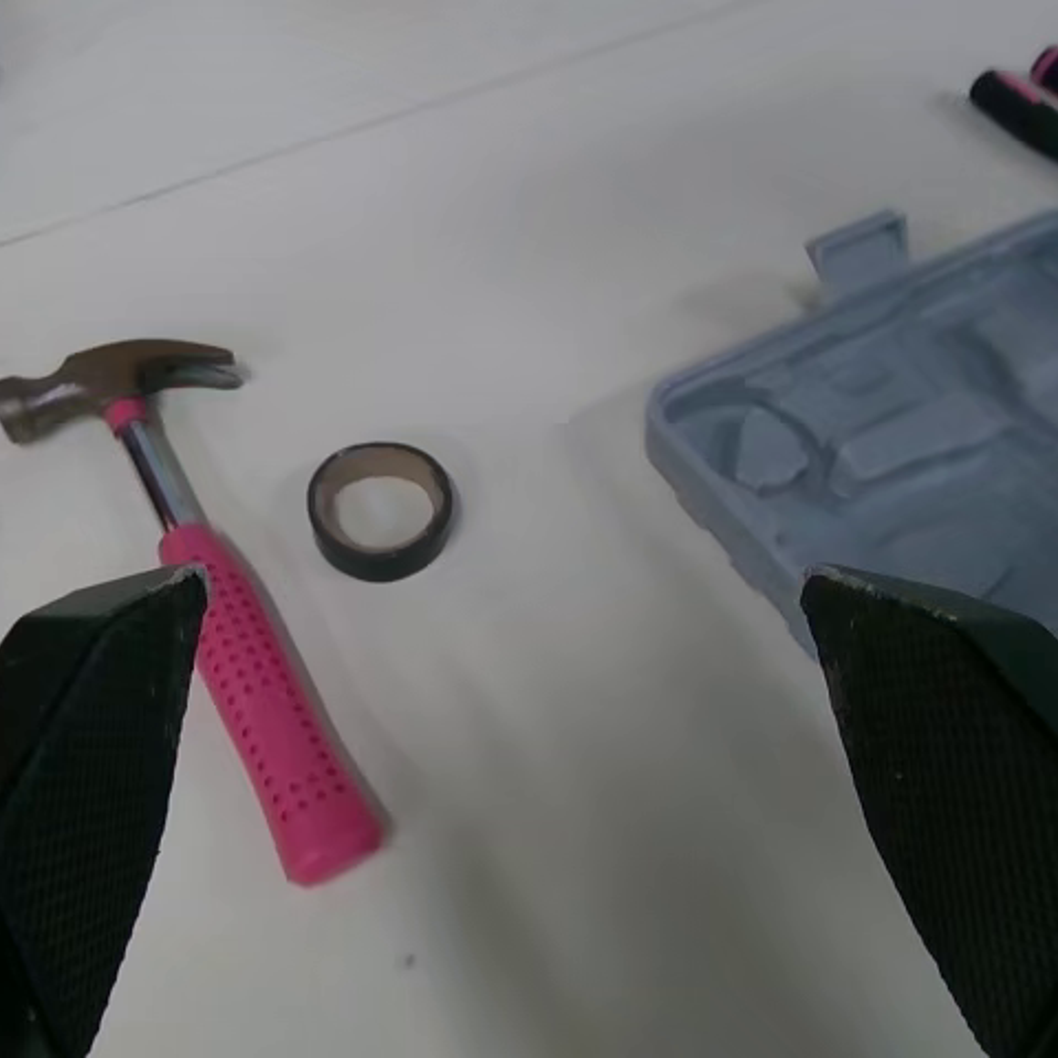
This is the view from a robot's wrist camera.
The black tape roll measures 4.0 cm across.
